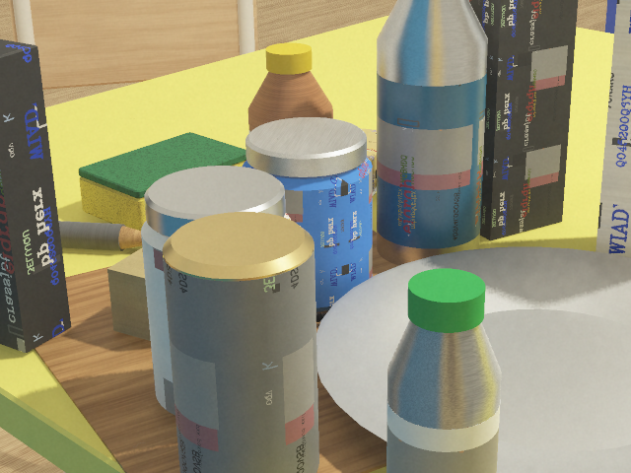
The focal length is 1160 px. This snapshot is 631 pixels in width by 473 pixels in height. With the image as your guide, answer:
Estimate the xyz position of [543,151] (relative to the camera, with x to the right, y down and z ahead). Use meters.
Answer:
(0.156, -0.058, 0.790)

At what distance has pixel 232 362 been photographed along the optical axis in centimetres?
49.1

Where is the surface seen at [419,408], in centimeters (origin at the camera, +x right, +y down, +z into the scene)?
(4.0, 6.7, 45.0)

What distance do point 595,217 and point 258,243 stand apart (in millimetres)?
402

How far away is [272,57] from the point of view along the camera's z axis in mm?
746

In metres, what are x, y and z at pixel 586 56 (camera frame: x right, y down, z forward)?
(0.286, -0.190, 1.223)

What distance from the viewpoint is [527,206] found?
800 mm

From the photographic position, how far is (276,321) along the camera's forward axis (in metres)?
0.488

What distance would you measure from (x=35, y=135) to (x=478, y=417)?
308 millimetres

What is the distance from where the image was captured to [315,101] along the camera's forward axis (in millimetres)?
753

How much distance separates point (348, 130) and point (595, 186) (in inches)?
10.67

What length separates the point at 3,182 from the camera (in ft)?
2.032

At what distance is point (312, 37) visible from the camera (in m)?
1.318

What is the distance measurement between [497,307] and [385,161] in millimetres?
122

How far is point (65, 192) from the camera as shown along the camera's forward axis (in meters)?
0.894

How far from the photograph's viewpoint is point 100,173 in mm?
832

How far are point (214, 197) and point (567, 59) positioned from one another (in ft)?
1.049
